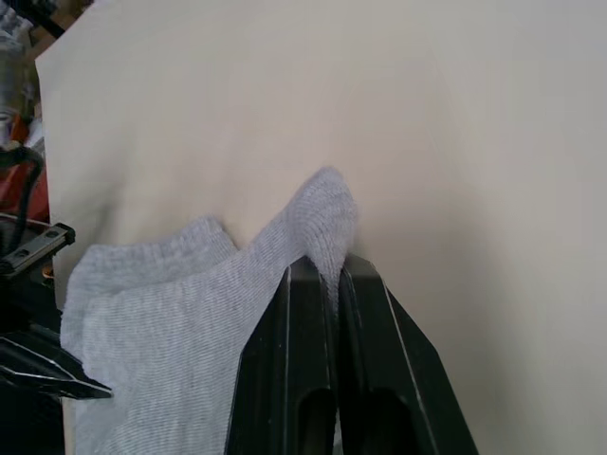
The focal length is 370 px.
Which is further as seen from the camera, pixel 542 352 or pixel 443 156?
pixel 443 156

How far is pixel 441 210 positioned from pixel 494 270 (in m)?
0.027

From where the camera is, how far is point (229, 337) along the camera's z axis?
119mm

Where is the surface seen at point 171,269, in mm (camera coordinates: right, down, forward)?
(-58, 20, 160)

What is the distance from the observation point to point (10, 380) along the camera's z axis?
5.82 inches

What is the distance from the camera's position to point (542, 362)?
99 mm

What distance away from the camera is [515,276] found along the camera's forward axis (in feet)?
0.363

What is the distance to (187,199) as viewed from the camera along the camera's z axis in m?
0.213

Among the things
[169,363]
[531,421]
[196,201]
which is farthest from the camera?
[196,201]

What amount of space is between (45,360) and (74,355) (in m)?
0.011

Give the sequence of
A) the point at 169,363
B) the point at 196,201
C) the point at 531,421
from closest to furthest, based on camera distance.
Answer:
1. the point at 531,421
2. the point at 169,363
3. the point at 196,201

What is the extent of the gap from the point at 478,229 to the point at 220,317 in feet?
0.297

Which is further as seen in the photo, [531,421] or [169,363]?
[169,363]

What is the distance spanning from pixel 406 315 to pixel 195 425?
0.084 m

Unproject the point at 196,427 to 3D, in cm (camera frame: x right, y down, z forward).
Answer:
(-3.4, 6.3, 11.3)

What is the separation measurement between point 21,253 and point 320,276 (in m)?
0.177

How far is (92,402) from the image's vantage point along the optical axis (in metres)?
0.148

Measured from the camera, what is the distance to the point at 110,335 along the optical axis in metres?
0.146

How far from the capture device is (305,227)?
94 millimetres

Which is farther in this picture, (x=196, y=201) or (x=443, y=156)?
(x=196, y=201)

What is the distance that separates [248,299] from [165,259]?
0.063 meters

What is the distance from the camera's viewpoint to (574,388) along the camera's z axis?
0.306 ft

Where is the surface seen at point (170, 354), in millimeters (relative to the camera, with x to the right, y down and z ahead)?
(-48, 47, 131)
